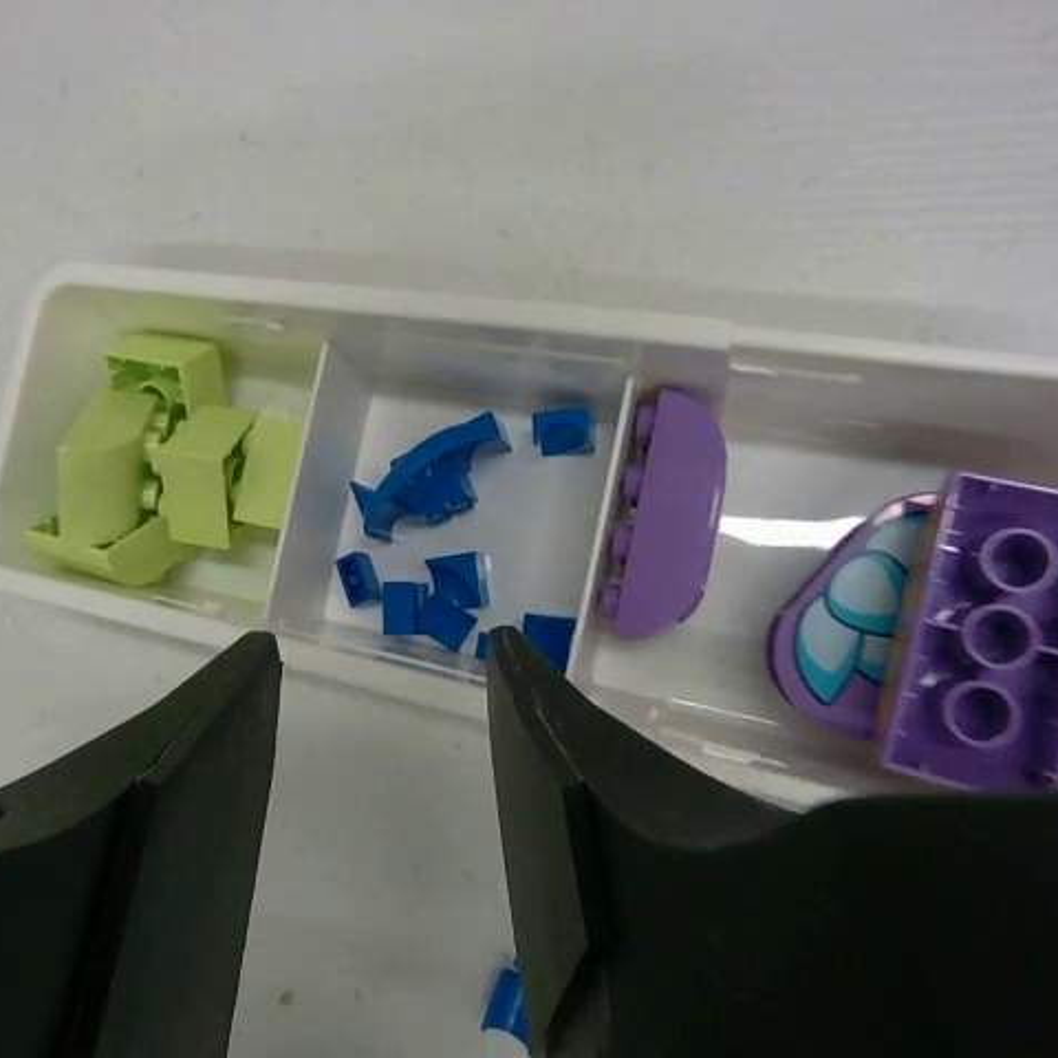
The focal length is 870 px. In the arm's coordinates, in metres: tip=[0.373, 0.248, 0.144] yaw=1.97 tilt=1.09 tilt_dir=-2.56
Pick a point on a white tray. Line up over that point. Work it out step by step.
White tray: pixel (840, 424)
Where the gripper would land: (529, 669)
Error right in the image ≈ 0.088 m
Error up in the image ≈ 0.059 m
Image right, in the arm's axes = (cos(yaw), sin(yaw)) = (cos(1.97), sin(1.97)) = (-0.389, 0.921)
Image up, in the arm's axes = (-sin(yaw), cos(yaw)) = (-0.921, -0.389)
Move = error right * image right + error up * image up = 0.088 * (-0.389, 0.921) + 0.059 * (-0.921, -0.389) = (-0.089, 0.058) m
Goal = tip + move = (0.373, 0.248) + (-0.089, 0.058) = (0.284, 0.306) m
Distance to move = sqrt((-0.089)^2 + 0.058^2) = 0.106 m
Lined up before moving (within 0.02 m)? 0.106 >= 0.02, so no
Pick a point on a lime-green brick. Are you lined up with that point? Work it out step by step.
Lime-green brick: pixel (272, 441)
Where the gripper would land: (529, 669)
Error right in the image ≈ -0.064 m
Error up in the image ≈ 0.066 m
Image right, in the arm's axes = (cos(yaw), sin(yaw)) = (cos(1.97), sin(1.97)) = (-0.389, 0.921)
Image up, in the arm's axes = (-sin(yaw), cos(yaw)) = (-0.921, -0.389)
Move = error right * image right + error up * image up = -0.064 * (-0.389, 0.921) + 0.066 * (-0.921, -0.389) = (-0.036, -0.085) m
Goal = tip + move = (0.373, 0.248) + (-0.036, -0.085) = (0.337, 0.163) m
Distance to move = sqrt((-0.036)^2 + (-0.085)^2) = 0.092 m
Lined up (within 0.02 m)? 0.092 >= 0.02, so no
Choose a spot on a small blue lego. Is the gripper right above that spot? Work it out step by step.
Small blue lego: pixel (563, 430)
Where the gripper would land: (529, 669)
Error right in the image ≈ 0.016 m
Error up in the image ≈ 0.067 m
Image right, in the arm's axes = (cos(yaw), sin(yaw)) = (cos(1.97), sin(1.97)) = (-0.389, 0.921)
Image up, in the arm's axes = (-sin(yaw), cos(yaw)) = (-0.921, -0.389)
Move = error right * image right + error up * image up = 0.016 * (-0.389, 0.921) + 0.067 * (-0.921, -0.389) = (-0.068, -0.011) m
Goal = tip + move = (0.373, 0.248) + (-0.068, -0.011) = (0.305, 0.237) m
Distance to move = sqrt((-0.068)^2 + (-0.011)^2) = 0.069 m
Lined up (within 0.02 m)? 0.069 >= 0.02, so no
